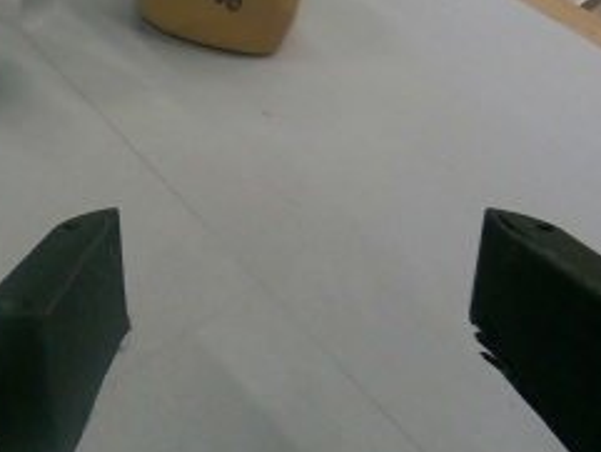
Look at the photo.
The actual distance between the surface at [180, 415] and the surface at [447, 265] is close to 11.2 centimetres.
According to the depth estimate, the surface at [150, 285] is 17.0 centimetres from the camera.
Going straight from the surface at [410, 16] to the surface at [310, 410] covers 25.3 centimetres.
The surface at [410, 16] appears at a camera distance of 32.7 centimetres.
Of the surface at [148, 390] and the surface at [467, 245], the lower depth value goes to the surface at [148, 390].
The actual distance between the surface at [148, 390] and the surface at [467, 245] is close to 13.2 centimetres.
